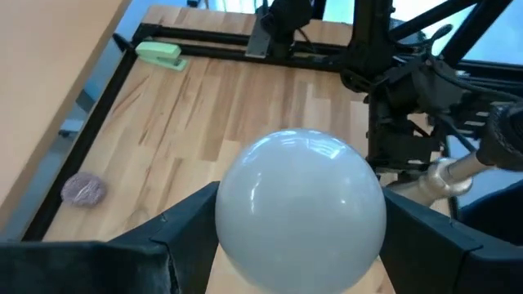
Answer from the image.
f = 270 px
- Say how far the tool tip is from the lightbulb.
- Around 3.0 centimetres
